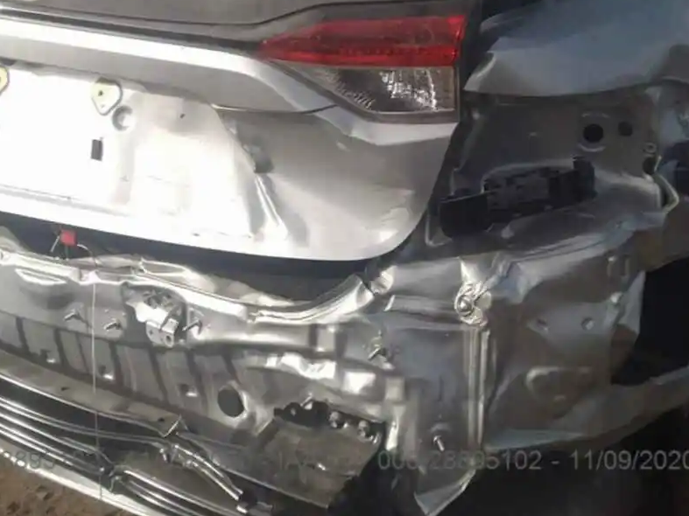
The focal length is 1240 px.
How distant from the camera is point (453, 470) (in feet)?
5.88

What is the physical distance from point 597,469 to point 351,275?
534 millimetres

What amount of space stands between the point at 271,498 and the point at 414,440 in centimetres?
22

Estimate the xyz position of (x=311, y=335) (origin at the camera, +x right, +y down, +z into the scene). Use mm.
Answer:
(-49, 113, 1854)

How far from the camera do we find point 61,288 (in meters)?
2.12

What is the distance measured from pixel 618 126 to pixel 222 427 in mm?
777

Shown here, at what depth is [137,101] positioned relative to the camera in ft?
6.62

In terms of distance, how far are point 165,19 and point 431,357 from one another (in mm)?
667

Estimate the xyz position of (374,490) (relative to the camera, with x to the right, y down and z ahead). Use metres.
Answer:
(0.04, 0.33, 1.80)

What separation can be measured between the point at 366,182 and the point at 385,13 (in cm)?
25

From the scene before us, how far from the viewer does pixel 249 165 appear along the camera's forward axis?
192 centimetres

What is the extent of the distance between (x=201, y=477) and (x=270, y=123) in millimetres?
550

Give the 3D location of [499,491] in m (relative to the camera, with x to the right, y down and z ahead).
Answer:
(0.23, 0.35, 1.91)

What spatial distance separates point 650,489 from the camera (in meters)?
2.33

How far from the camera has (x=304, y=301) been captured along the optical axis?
6.18 feet

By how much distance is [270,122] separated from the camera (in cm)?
188

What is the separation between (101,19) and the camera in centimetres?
200

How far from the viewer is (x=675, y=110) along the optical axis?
182 cm
